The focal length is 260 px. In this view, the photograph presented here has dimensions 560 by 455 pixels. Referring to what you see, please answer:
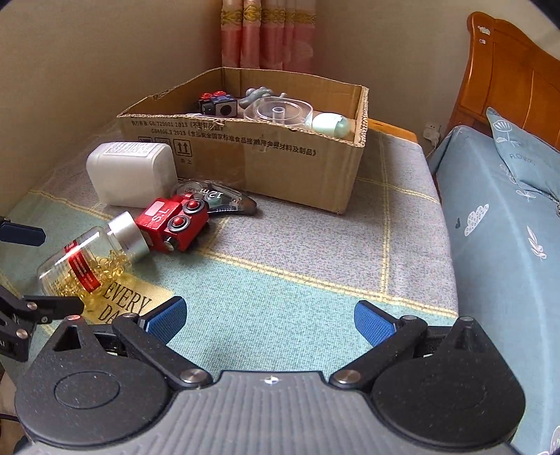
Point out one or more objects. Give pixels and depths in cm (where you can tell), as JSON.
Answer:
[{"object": "woven mat", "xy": [315, 244], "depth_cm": 22.3}, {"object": "wooden headboard", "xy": [507, 70]}, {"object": "red toy train", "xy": [174, 222], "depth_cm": 19.3}, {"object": "fidget cube", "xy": [219, 104], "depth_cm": 32.9}, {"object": "bed", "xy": [496, 216]}, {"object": "cardboard box", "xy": [259, 154], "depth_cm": 21.8}]

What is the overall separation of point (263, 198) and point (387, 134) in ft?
0.923

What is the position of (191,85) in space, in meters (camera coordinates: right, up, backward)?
(-0.118, 0.232, -0.329)

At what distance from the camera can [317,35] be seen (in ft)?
3.213

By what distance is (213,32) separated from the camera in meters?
0.571

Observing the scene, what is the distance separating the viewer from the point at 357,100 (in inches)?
14.40

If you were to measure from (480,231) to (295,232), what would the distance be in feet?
2.259

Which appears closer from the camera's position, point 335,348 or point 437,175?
point 335,348

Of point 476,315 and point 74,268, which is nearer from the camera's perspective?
point 74,268

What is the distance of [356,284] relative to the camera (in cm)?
19.7

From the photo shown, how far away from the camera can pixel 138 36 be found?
1.188ft

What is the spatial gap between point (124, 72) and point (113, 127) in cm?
13.7

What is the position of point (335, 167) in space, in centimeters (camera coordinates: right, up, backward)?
(5.3, 6.0, -20.4)

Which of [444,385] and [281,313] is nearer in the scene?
[444,385]

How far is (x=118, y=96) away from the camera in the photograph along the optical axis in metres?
0.398

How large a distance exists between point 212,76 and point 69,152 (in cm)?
28.2

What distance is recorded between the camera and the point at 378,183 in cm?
28.8

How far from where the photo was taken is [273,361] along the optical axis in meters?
0.157
